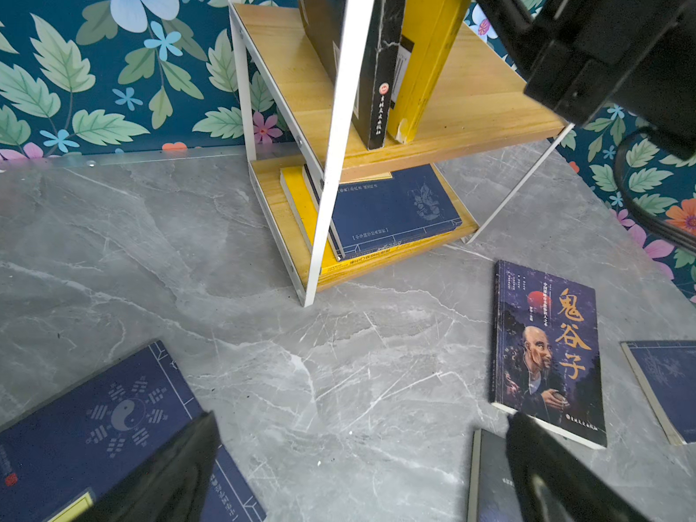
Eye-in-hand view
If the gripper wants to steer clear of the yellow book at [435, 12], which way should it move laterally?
left
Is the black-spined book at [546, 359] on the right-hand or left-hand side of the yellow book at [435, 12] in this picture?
right
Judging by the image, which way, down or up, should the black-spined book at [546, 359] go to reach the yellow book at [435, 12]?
up
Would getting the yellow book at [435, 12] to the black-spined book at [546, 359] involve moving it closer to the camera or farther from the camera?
farther
